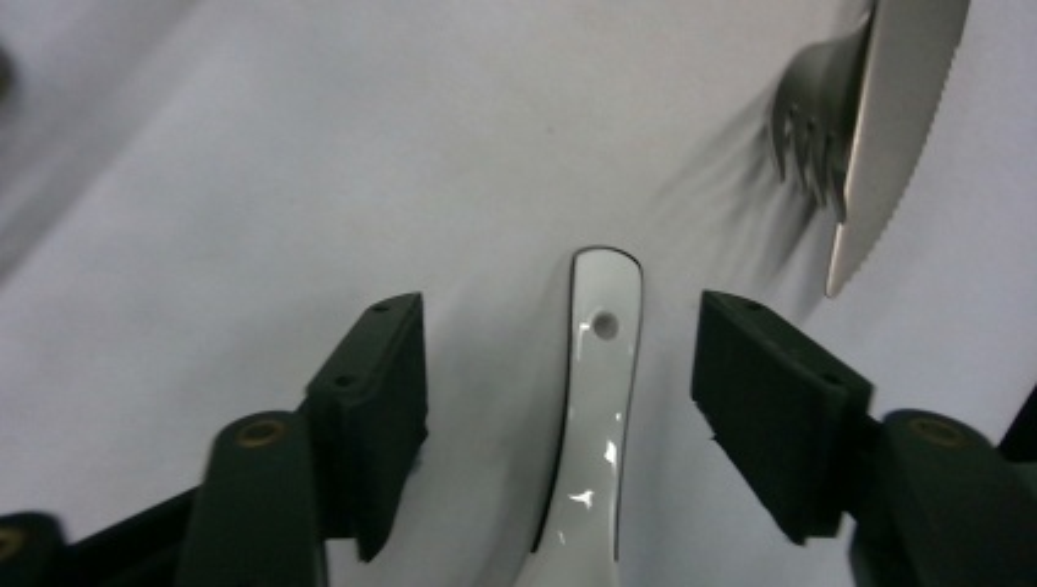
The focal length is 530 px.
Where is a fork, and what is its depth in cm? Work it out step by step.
Position in the image: (859, 91)
Edges: (774, 105), (917, 154)
Size in pixels = sqrt((917 - 774)^2 + (154 - 105)^2) = 151 px
Real size: about 3.6 cm
Depth = focal length * real size / size in pixels = 530 * 3.6 / 151 = 12.6 cm
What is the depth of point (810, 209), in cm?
13.7
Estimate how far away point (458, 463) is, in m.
0.12
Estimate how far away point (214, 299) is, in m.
0.12
